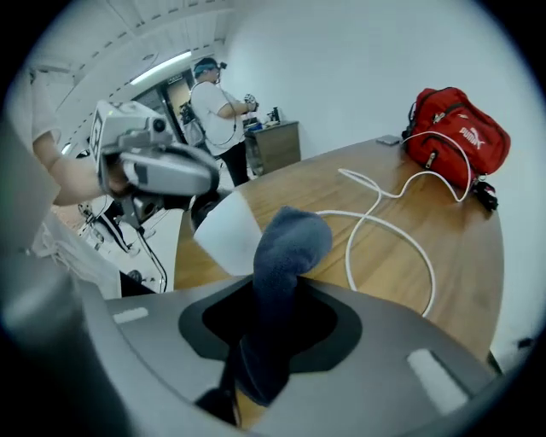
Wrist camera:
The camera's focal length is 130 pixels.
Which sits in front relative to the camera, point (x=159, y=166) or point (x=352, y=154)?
point (x=159, y=166)

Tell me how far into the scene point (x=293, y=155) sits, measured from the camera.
around 53.8 inches

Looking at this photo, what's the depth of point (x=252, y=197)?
around 12.1 inches

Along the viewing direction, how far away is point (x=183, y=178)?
around 3.6 inches

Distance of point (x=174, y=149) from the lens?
around 4.9 inches

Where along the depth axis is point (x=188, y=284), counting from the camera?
around 6.8 inches

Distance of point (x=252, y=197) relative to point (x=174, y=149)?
around 7.8 inches

